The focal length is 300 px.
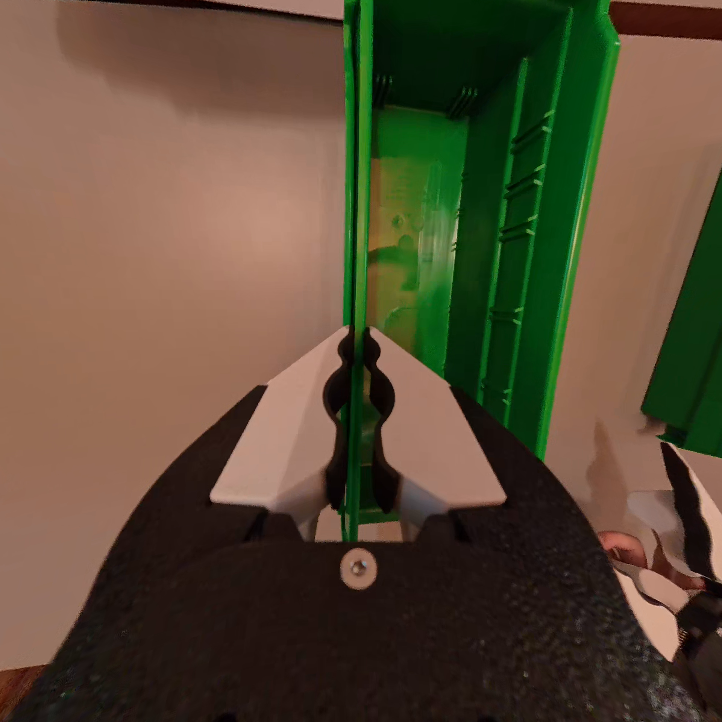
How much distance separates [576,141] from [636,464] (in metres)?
0.382

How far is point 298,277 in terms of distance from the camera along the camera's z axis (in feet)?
0.861

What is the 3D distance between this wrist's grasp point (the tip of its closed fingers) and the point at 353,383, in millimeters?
30

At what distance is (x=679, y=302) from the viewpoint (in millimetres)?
304

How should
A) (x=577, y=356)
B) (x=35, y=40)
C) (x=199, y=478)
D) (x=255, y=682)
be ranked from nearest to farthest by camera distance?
(x=255, y=682) < (x=199, y=478) < (x=35, y=40) < (x=577, y=356)

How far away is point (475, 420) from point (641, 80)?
0.364 m

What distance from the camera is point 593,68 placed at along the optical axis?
0.421 ft

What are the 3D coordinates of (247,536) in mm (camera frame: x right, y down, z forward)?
(-22, 34, 58)

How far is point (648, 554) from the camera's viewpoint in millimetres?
394

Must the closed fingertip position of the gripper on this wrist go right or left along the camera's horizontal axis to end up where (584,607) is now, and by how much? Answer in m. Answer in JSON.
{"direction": "right", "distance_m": 0.036}

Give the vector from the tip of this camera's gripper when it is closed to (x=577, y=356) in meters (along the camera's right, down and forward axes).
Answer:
(0.221, 0.010, 0.158)

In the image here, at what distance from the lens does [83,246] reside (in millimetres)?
238

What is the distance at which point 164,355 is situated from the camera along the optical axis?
0.265m

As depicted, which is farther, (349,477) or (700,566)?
(700,566)

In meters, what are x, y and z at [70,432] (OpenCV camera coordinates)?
(-0.260, 0.064, 0.271)

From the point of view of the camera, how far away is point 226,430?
80 mm

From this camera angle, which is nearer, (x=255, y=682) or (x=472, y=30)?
(x=255, y=682)

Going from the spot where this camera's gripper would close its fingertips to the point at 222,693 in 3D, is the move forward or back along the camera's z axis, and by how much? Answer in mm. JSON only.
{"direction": "back", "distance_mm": 114}

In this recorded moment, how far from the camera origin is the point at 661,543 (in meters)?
0.249

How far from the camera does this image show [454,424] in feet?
0.271

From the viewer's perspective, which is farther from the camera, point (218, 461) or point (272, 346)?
point (272, 346)

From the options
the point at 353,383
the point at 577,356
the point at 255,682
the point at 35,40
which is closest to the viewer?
the point at 255,682

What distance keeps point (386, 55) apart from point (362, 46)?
5.8 cm

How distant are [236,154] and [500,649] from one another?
0.301m

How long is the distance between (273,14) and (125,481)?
40.3 centimetres

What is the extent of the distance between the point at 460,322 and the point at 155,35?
0.965 feet

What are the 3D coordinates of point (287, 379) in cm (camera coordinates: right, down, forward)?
(-2.4, 0.6, 9.9)
